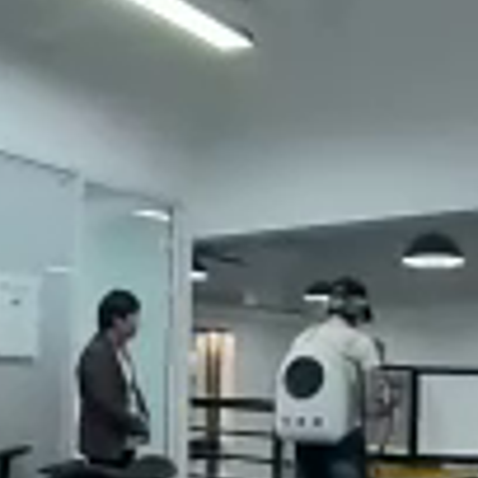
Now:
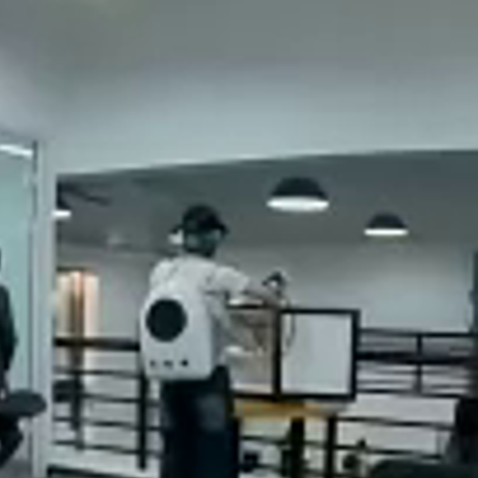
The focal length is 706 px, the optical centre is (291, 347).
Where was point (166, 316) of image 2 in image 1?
[303, 374]
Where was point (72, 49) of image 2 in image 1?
[206, 115]
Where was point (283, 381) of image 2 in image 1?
[420, 444]
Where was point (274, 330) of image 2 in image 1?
[410, 391]
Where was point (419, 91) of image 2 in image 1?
out of view
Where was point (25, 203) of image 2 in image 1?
[162, 266]
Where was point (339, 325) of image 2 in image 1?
out of view
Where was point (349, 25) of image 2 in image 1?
out of view
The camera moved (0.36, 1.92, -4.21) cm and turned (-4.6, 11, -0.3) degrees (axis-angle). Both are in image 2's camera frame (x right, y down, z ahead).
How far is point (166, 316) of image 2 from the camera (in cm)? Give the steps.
Match in image 1: (303, 374)
Lens distortion: small
Without the rotation = (303, 374) rotated by (4.6, -11, 0.3) degrees = (166, 317)
Parallax in y = 317 − 316 = 1 px, too small to triangulate
Depth ≈ 289.4 cm
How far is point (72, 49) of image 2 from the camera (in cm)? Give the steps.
Match in image 1: (206, 115)
Lens distortion: too large to triangulate
Depth ≈ 443.0 cm
